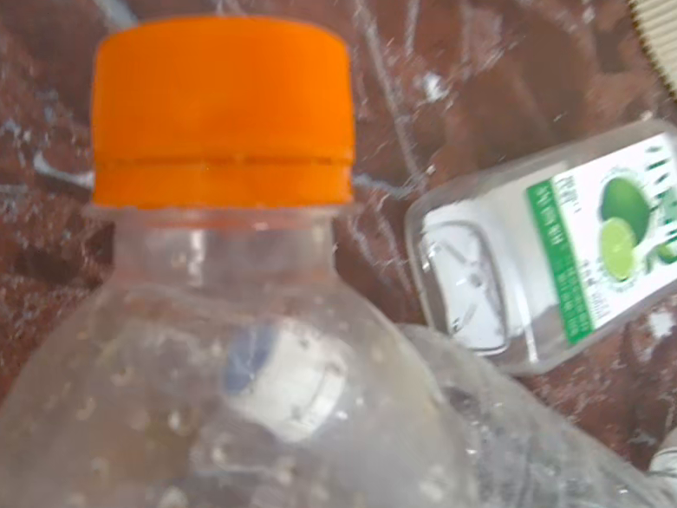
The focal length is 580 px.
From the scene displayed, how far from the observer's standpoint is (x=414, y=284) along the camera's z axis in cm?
23.1

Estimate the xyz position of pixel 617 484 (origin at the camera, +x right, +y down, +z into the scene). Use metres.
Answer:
(0.081, 0.065, 0.194)

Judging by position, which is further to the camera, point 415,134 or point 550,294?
point 415,134

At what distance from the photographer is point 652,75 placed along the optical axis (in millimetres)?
355

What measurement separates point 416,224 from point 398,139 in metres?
0.033

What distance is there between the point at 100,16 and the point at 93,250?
0.067m

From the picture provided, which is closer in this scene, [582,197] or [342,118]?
[342,118]

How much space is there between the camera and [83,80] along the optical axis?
163 mm

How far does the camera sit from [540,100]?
11.55 inches

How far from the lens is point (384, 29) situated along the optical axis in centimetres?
23.9

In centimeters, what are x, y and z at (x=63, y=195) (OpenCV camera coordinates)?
(-7.9, -1.6, 15.5)

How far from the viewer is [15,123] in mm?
149

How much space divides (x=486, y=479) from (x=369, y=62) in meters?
0.146

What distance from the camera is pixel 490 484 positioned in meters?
0.155

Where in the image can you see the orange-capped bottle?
[224,477]

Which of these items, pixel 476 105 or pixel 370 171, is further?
pixel 476 105

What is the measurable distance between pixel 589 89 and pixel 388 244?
0.154m

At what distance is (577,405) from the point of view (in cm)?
28.3
